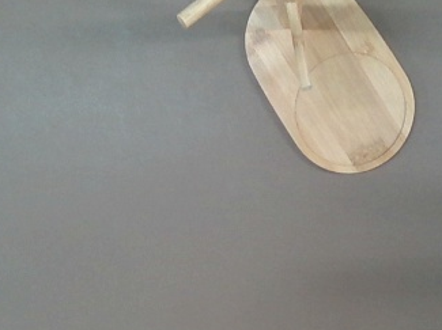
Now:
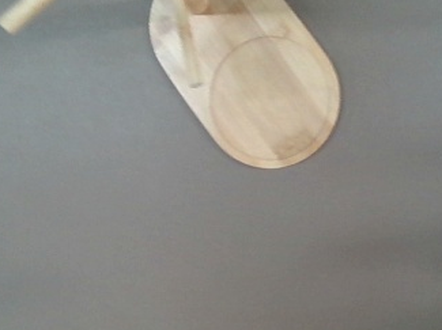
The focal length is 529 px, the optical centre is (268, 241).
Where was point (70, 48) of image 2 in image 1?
[168, 51]
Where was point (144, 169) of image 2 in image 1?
[226, 167]
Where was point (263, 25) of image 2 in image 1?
[349, 41]
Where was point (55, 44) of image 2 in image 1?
[154, 46]
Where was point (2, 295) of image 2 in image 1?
[78, 278]
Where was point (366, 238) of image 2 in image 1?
[427, 244]
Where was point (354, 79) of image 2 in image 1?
[427, 96]
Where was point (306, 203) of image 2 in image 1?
[374, 207]
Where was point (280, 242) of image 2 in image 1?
[347, 243]
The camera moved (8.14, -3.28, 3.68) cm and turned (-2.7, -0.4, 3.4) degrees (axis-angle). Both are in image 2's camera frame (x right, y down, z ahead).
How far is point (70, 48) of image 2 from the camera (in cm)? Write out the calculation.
Same point in image 1: (168, 51)
Lens distortion: small
Without the rotation = (168, 51) rotated by (2.7, 0.4, -3.4) degrees = (158, 29)
Shift in x = 158 − 70 = 88 px
Pixels from centre = 158 − 268 = -110 px
Depth = (focal length × move right − pixels from centre × move ahead) ÷ shift = (529 × 8.14 − (-110) × 3.68) ÷ 88 = (4306.06 − (-404.8)) ÷ 88 = 4710.86 ÷ 88 = 53.5 cm
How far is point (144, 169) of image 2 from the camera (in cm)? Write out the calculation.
Same point in image 1: (226, 167)
Lens distortion: small
Without the rotation = (226, 167) rotated by (2.7, 0.4, -3.4) degrees = (224, 144)
Shift in x = 224 − 144 = 80 px
Pixels from centre = 224 − 268 = -44 px
Depth = (focal length × move right − pixels from centre × move ahead) ÷ shift = (529 × 8.14 − (-44) × 3.68) ÷ 80 = (4306.06 − (-161.92)) ÷ 80 = 4467.98 ÷ 80 = 55.8 cm
